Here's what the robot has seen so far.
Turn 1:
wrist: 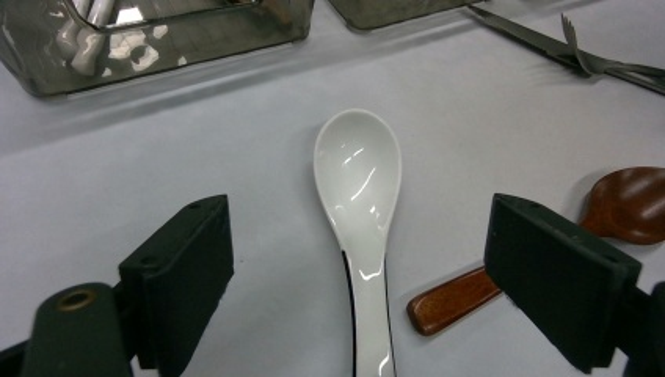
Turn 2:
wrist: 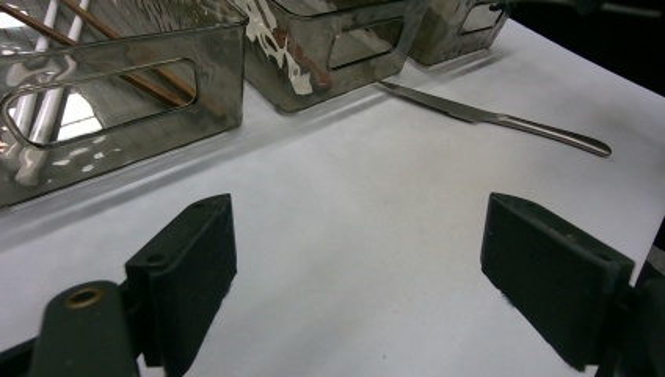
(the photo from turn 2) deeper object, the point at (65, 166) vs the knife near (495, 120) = the knife near (495, 120)
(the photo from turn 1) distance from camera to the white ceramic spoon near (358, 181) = 158 mm
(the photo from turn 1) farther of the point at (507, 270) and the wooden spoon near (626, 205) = the wooden spoon near (626, 205)
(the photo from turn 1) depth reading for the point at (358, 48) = 221 mm
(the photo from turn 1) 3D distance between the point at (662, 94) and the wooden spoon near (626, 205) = 153 mm
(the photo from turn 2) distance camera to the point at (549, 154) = 304 mm
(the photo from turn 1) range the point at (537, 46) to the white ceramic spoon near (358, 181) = 202 mm
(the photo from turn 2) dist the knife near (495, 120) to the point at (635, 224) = 136 mm
